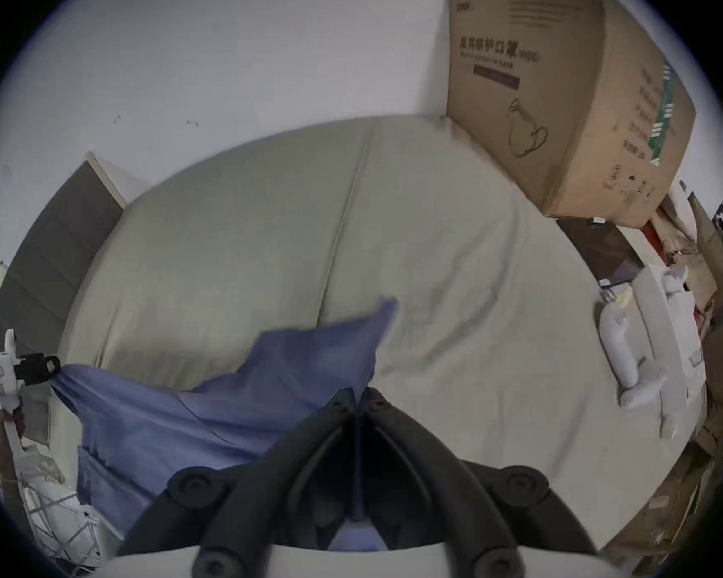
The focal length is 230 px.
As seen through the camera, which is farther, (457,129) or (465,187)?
(457,129)

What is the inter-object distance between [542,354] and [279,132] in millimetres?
930

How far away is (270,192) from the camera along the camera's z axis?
1.435 feet

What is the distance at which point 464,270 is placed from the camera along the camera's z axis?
29.0 centimetres

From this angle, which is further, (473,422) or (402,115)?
(402,115)

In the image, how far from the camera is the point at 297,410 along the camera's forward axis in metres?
0.210

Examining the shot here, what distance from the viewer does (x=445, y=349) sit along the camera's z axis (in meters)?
0.239

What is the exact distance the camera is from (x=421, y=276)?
0.952ft

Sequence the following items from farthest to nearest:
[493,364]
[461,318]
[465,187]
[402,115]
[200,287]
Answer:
[402,115] → [465,187] → [200,287] → [461,318] → [493,364]

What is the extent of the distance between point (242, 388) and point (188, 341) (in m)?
0.129

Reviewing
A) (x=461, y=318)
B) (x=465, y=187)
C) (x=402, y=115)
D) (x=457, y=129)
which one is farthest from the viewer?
(x=402, y=115)

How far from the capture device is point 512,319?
248 millimetres

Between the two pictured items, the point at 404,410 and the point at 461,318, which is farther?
the point at 461,318

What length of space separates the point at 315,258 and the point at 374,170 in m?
0.247

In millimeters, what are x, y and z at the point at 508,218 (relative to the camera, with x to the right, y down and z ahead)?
(254, -124, 340)

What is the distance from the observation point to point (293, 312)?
0.920 feet

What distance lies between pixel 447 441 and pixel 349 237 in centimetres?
29.1

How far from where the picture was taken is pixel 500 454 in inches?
6.74

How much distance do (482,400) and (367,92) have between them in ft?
2.883

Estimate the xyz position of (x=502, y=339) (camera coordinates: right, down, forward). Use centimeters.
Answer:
(16.6, 5.8, 23.7)

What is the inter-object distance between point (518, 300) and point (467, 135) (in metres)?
0.552

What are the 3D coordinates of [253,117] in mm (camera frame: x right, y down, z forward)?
(-372, -607, 612)

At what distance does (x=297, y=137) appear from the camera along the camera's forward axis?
60.5 centimetres
